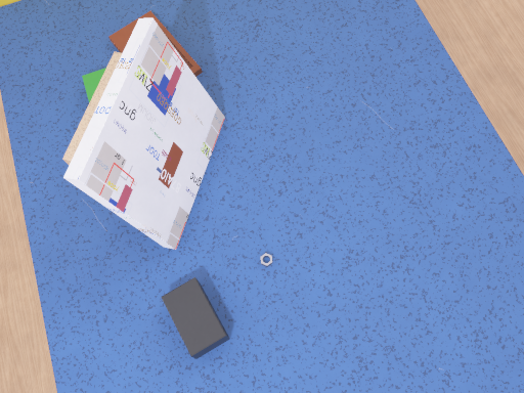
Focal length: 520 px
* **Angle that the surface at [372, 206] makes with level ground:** 0 degrees
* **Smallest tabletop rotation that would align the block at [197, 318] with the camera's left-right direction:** 60 degrees
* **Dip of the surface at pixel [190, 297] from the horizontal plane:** 0 degrees
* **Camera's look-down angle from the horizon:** 68 degrees
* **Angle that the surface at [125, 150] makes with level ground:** 73 degrees
